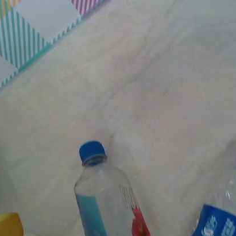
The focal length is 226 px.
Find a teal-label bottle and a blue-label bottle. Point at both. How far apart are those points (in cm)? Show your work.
Teal-label bottle: at (112, 220), depth ≈ 21.4 cm
Blue-label bottle: at (232, 229), depth ≈ 16.9 cm
Difference in the image plane ≈ 9.5 cm
Depth difference = 21.4 − 16.9 = 4.5 cm
Total distance = √(difference in the image plane² + depth difference²) = √(9.5² + 4.5²) = 10.5 cm
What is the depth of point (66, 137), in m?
0.345
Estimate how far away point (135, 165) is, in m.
0.282
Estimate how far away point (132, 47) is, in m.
0.352
